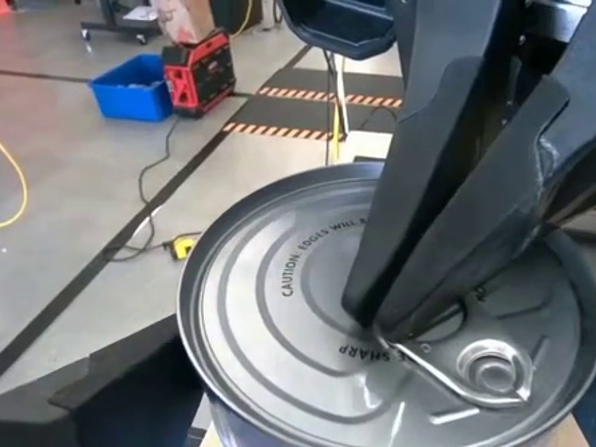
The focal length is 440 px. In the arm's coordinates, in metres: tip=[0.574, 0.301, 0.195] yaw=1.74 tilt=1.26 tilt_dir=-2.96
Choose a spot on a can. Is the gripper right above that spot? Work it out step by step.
Can: at (393, 362)
Where the gripper would land: (381, 320)
Offset right in the image ≈ 0.001 m
Offset up in the image ≈ -0.024 m
Image right, in the arm's axes = (cos(yaw), sin(yaw)) = (cos(1.74), sin(1.74)) = (-0.168, 0.986)
Image up, in the arm's axes = (-sin(yaw), cos(yaw)) = (-0.986, -0.168)
Move = offset right × image right + offset up × image up = 0.001 × (-0.168, 0.986) + (-0.024) × (-0.986, -0.168) = (0.023, 0.005) m
Goal = tip + move = (0.574, 0.301) + (0.023, 0.005) = (0.597, 0.306) m
Length of the move = √(0.023² + 0.005²) = 0.024 m
Lined up (within 0.02 m)? 0.024 ≥ 0.02, so no
